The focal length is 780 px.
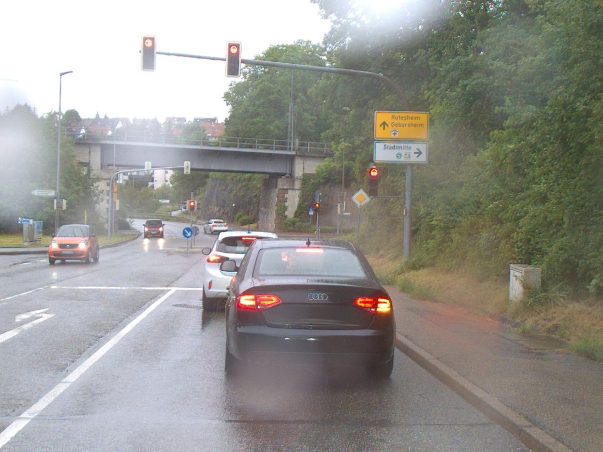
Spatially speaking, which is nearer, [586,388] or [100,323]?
[586,388]

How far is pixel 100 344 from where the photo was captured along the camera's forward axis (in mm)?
9953

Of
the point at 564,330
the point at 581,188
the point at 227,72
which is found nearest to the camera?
the point at 564,330

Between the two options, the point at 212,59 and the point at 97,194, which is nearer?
the point at 212,59

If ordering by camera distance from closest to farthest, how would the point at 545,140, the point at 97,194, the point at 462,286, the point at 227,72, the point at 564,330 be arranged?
the point at 564,330 → the point at 545,140 → the point at 462,286 → the point at 227,72 → the point at 97,194

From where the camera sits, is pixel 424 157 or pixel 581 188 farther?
pixel 424 157

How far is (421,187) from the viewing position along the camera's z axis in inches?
1025

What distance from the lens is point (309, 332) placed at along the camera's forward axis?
743 centimetres

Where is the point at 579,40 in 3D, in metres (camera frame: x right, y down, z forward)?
(4.57, -2.90, 13.05)

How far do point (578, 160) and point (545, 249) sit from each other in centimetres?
188

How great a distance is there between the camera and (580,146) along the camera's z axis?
12873 mm

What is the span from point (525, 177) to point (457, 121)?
7.58 m

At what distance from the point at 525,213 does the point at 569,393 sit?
28.0ft

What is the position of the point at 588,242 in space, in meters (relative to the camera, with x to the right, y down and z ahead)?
(4.45, 0.25, 12.32)

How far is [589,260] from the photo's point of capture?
12.3m

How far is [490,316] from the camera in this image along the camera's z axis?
46.0 ft

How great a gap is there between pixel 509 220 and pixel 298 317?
10.8 m

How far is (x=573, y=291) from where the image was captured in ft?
42.7

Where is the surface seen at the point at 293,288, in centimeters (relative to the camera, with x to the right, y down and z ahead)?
(-8, 57, 747)

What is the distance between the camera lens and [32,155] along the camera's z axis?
65052 millimetres

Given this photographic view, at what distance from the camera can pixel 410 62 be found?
35.3 metres

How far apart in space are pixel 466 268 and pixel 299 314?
41.8 feet

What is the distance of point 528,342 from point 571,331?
43.0 inches
